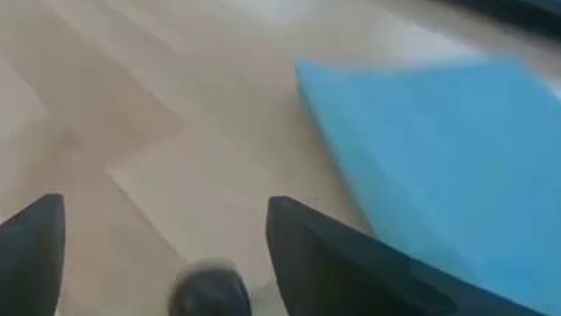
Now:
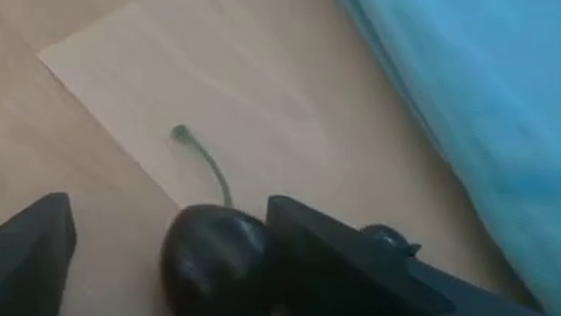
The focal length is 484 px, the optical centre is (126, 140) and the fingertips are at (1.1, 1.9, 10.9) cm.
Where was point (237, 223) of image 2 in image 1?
[230, 280]
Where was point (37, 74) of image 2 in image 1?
[107, 184]
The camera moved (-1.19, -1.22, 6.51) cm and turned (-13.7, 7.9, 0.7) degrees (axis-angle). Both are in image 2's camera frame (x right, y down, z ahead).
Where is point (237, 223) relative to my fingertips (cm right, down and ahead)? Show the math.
Same point in image 1: (230, 280)
Lens distortion: small
Corrected for the turn = (230, 280) rotated by (13.7, -7.9, -0.7) degrees = (160, 158)
Parallax in x = 160 − 237 = -77 px
Pixels from centre = 160 − 126 = 34 px
Depth = (focal length × move right − pixels from centre × move ahead) ÷ parallax = (484 × (-1.19) − 34 × 6.51) ÷ (-77) = (-575.96 − 221.34) ÷ (-77) = -797.3 ÷ (-77) = 10.4 cm
Right of the camera = (x − centre x) × depth ÷ focal length = (237 − 126) × 10.4 ÷ 484 = 2.4 cm
Down from the camera = (y − centre y) × depth ÷ focal length = (223 − 140) × 10.4 ÷ 484 = 1.8 cm
From the fingertips = (right, down, depth) − fingertips = (2.4, 1.8, 10.4) − (1.1, 1.9, 10.9) = (1.3, -0.1, -0.5) cm
Would closing now pinch that exact spot? yes
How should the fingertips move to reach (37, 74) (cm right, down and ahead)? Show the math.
Same point in image 1: (107, 184)
Lens distortion: small
Corrected for the turn = (107, 184) rotated by (13.7, -7.9, -0.7) degrees = (39, 68)
Parallax in y = 68 − 74 = -6 px, too small to triangulate
Depth ≈ 13.0 cm
Right of the camera = (x − centre x) × depth ÷ focal length = (37 − 126) × 13.0 ÷ 484 = -2.4 cm
Down from the camera = (y − centre y) × depth ÷ focal length = (74 − 140) × 13.0 ÷ 484 = -1.8 cm
From the fingertips = (right, down, depth) − fingertips = (-2.4, -1.8, 13.0) − (1.1, 1.9, 10.9) = (-3.5, -3.7, 2.1) cm
Would closing now pinch that exact spot? no
